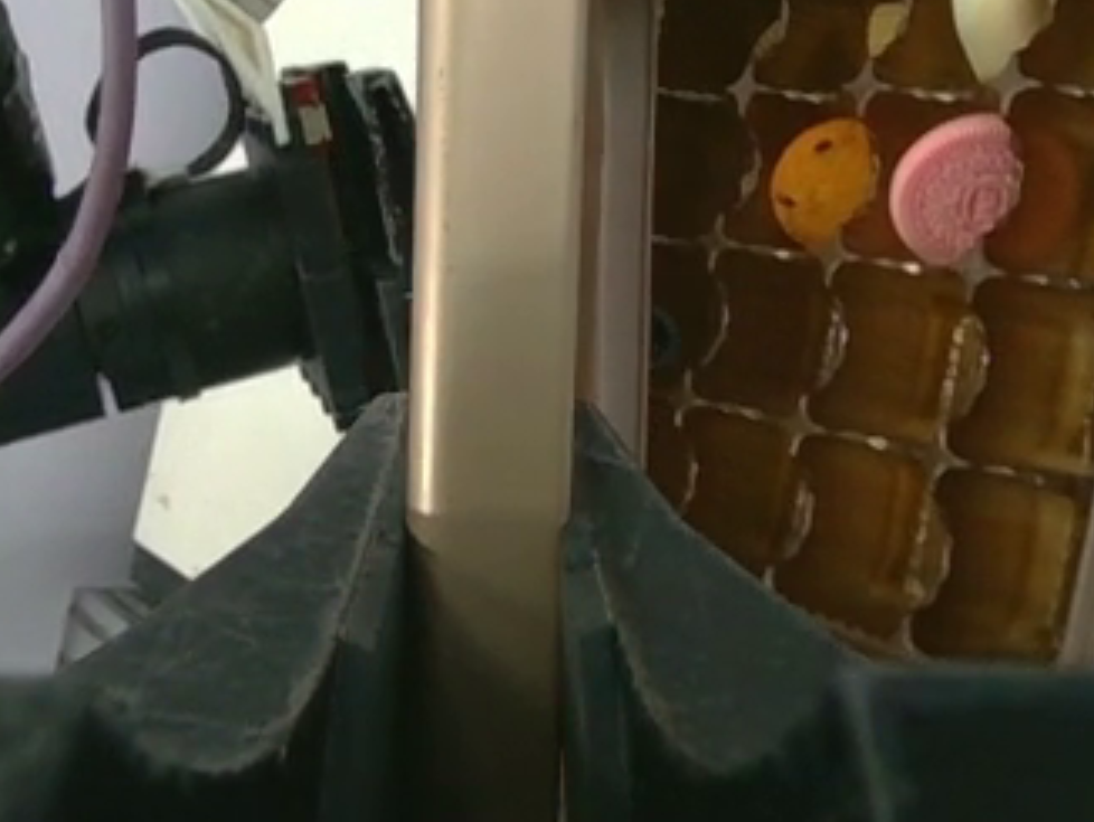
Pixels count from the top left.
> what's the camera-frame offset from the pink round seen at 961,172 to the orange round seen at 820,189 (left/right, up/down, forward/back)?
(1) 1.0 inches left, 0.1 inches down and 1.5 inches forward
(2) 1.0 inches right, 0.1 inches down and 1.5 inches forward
(1)
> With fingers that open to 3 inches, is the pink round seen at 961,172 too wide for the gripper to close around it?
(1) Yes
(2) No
(2)
